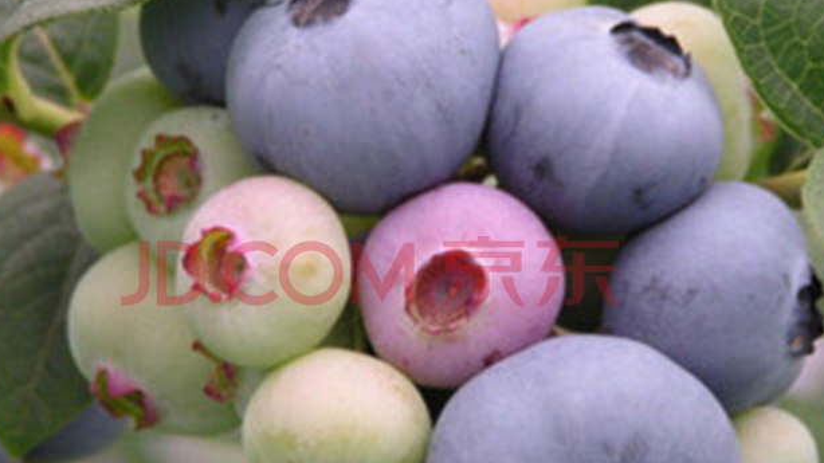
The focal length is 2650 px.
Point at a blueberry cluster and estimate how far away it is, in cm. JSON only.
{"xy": [450, 282], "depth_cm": 13.5}
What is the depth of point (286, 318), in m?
0.134
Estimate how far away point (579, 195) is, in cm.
13.9
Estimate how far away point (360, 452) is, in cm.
13.2
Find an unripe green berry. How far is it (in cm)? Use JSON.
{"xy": [146, 348], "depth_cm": 14.5}
